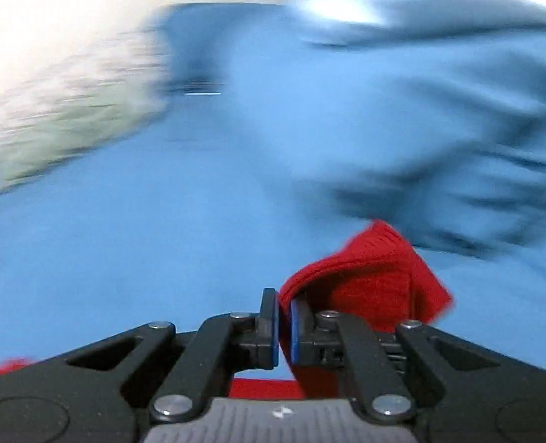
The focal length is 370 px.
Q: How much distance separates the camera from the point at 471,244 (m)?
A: Approximately 0.348 metres
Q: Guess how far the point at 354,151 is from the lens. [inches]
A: Approximately 13.0 inches
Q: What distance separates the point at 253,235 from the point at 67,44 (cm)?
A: Approximately 130.9 centimetres
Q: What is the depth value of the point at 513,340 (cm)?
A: Approximately 25.4 centimetres
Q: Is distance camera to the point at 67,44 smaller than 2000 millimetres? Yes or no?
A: Yes
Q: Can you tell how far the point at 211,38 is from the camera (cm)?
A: Approximately 123.7 centimetres
